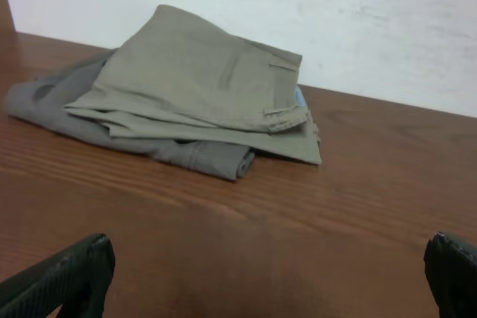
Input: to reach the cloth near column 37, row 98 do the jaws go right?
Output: No
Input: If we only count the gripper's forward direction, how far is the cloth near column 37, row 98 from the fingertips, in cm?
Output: 29.5
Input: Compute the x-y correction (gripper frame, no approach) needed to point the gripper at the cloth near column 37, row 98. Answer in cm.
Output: left: 27.6; down: 5.9
